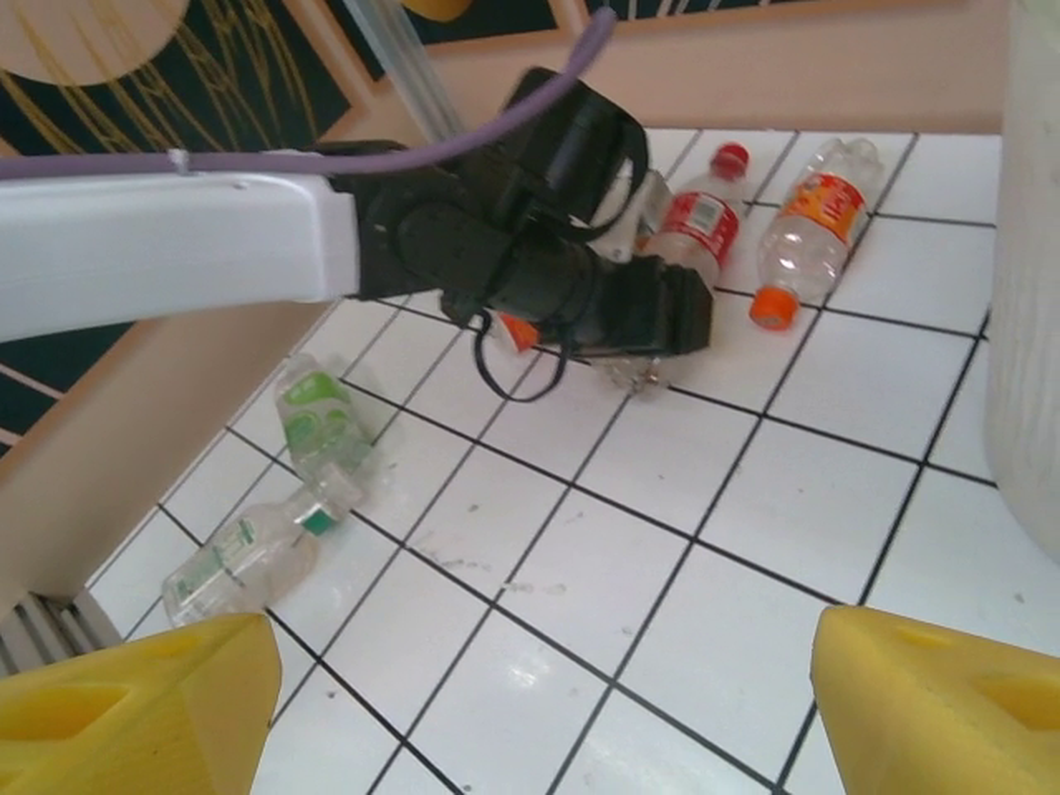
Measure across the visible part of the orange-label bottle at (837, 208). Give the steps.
Real size ≈ 5.2 cm
Endpoints: (794, 188), (861, 219)
Size in the image = √((861 − 794)² + (219 − 188)²) = 74 px
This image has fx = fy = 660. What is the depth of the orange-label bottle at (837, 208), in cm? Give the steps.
Distance = focal length × real size / size in the image = 660 × 5.2 / 74 = 46.4 cm
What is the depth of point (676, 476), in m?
0.44
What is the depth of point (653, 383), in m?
0.49
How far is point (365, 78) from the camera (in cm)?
79.3
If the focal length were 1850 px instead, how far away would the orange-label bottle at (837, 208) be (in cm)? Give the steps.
Distance = focal length × real size / size in the image = 1850 × 5.2 / 74 = 130.0 cm
